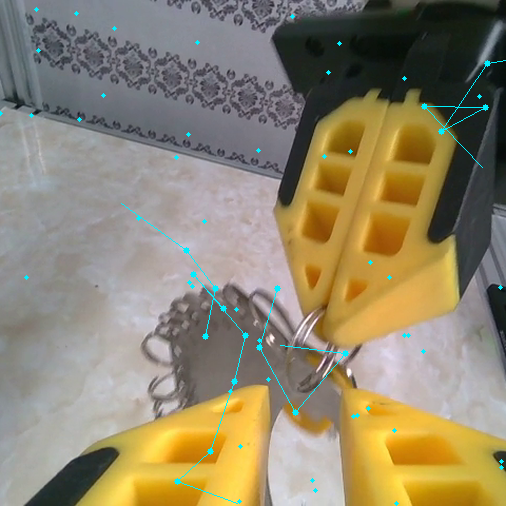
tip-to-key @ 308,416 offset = right by 0.1 centimetres, down by 2.5 centimetres, forward by 2.1 centimetres
